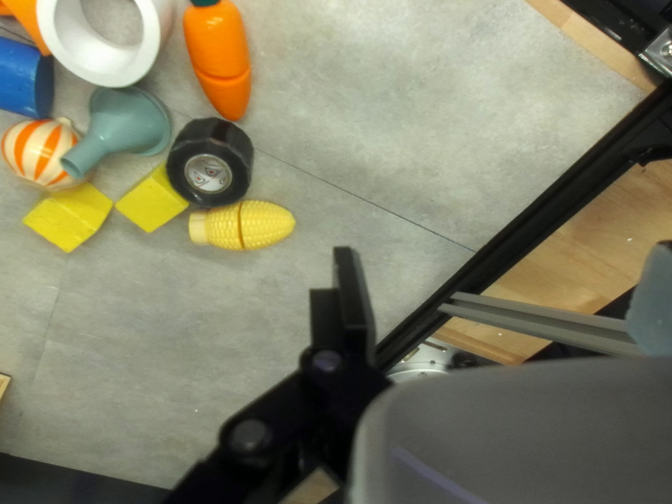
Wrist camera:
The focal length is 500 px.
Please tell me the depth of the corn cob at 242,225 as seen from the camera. 36.0 centimeters
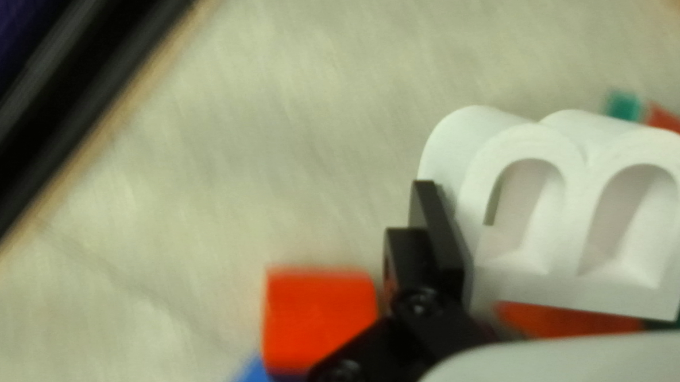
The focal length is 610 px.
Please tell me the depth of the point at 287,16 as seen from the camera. 21.7 centimeters
